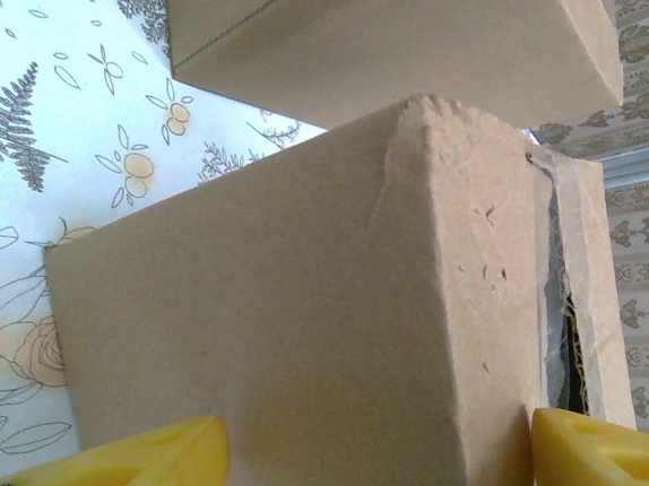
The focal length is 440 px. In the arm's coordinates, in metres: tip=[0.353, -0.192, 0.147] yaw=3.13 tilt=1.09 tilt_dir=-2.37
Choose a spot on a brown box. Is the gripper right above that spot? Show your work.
Brown box: pixel (322, 62)
Spot straight below the gripper: (374, 433)
Gap right in the image ≈ 0.051 m (measured in the arm's xy plane; from this camera angle, the point appears left of the landing spot)
Gap up in the image ≈ 0.156 m
Image right, in the arm's axes = (cos(yaw), sin(yaw)) = (cos(3.13), sin(3.13)) = (-1.000, 0.012)
Image up, in the arm's axes = (-sin(yaw), cos(yaw)) = (-0.012, -1.000)
Move = gap right × image right + gap up × image up = 0.051 × (-1.000, 0.012) + 0.156 × (-0.012, -1.000) = (-0.053, -0.155) m
New position = tip + move = (0.353, -0.192) + (-0.053, -0.155) = (0.300, -0.347) m
Distance to move = √((-0.053)² + (-0.155)²) = 0.164 m
Lined up (within 0.02 m)? 0.164 ≥ 0.02, so no
